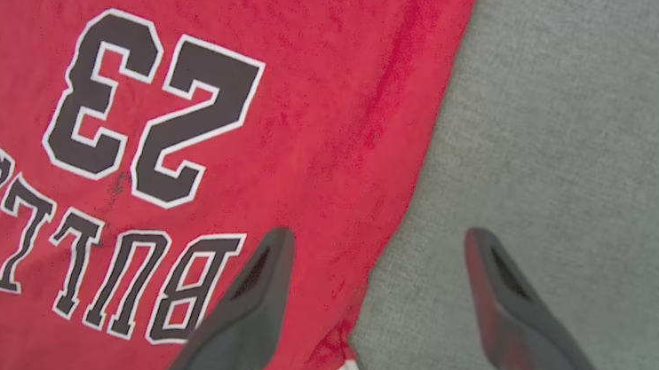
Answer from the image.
<question>How far does the camera sit from the spot at column 504, row 172, in m?</question>
<answer>That's 0.199 m.</answer>
<question>I need the actual distance from the spot at column 270, row 22 to the spot at column 626, row 303, not the on-screen one. Give it in m.</question>
<answer>Best guess: 0.219 m.</answer>
<question>How far back from the lens is the spot at column 428, row 212, in m?</question>
<answer>Around 0.203 m.</answer>
<question>How far is the spot at column 84, row 345 located from the spot at column 428, row 212, in m?</question>
<answer>~0.193 m</answer>
<question>How far away does the spot at column 369, row 105 sit from the point where this was shot, in m?</question>
<answer>0.207 m, roughly.</answer>
<question>What's the distance from my viewpoint to the spot at column 626, row 303, in m?</question>
<answer>About 0.191 m from the camera.</answer>
<question>I want the depth gap: how far behind the spot at column 641, row 279 is the spot at column 84, row 345, in m?</question>
<answer>0.043 m farther.</answer>
<question>How far off is the spot at column 270, row 22 from whoever took this picture, in m?</question>
<answer>Roughly 0.215 m from the viewpoint.</answer>
